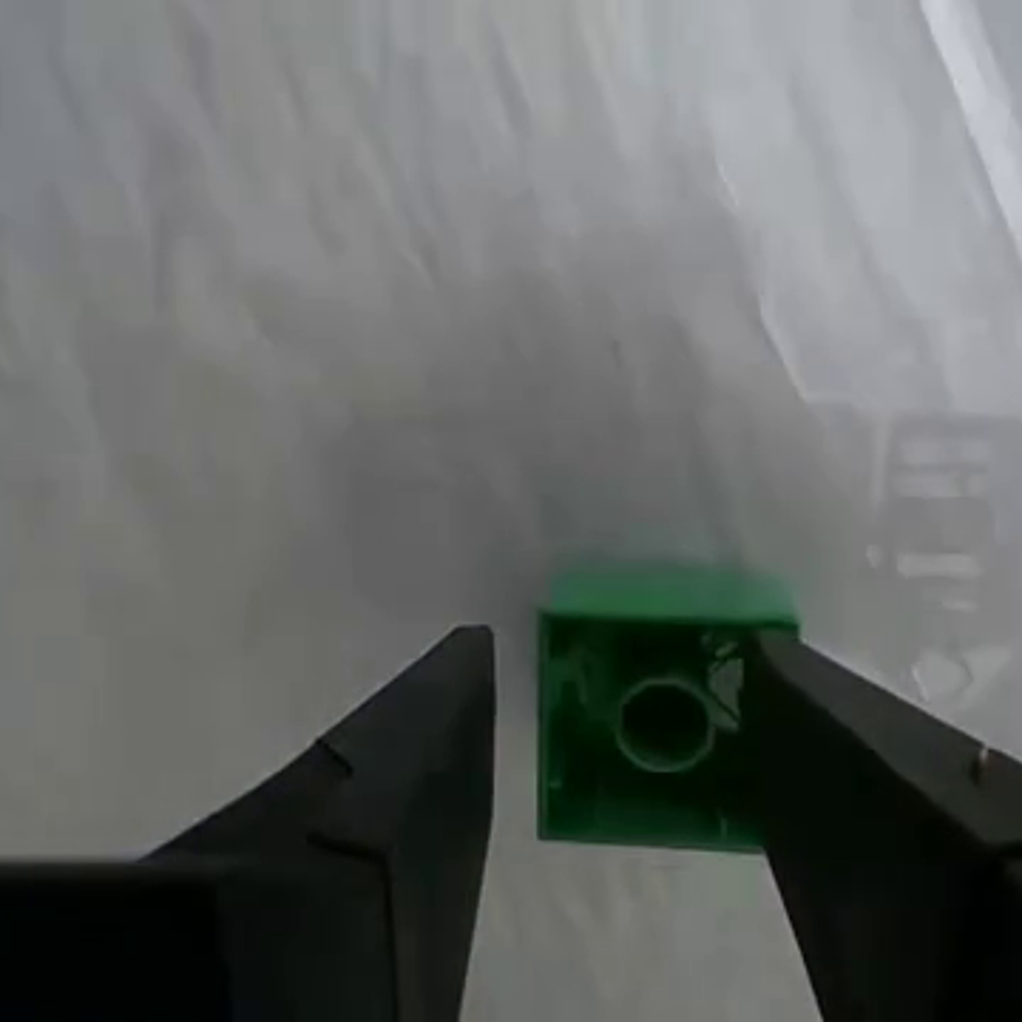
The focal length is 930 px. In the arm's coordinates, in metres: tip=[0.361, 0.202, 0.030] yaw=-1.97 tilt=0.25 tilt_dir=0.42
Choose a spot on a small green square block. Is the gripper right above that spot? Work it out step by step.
Small green square block: pixel (660, 708)
Spot straight below the gripper: (628, 645)
Error right in the image: about 0.003 m
Error up in the image: about -0.008 m
Image right, in the arm's axes = (cos(yaw), sin(yaw)) = (cos(-1.97), sin(-1.97)) = (-0.389, -0.921)
Image up, in the arm's axes = (-sin(yaw), cos(yaw)) = (0.921, -0.389)
Move = error right * image right + error up * image up = 0.003 * (-0.389, -0.921) + (-0.008) * (0.921, -0.389) = (-0.009, 0.000) m
Goal = tip + move = (0.361, 0.202) + (-0.009, 0.000) = (0.352, 0.202) m
Length of the move = sqrt((-0.009)^2 + 0.000^2) = 0.009 m
Lined up (within 0.02 m)? 0.009 < 0.02, so yes
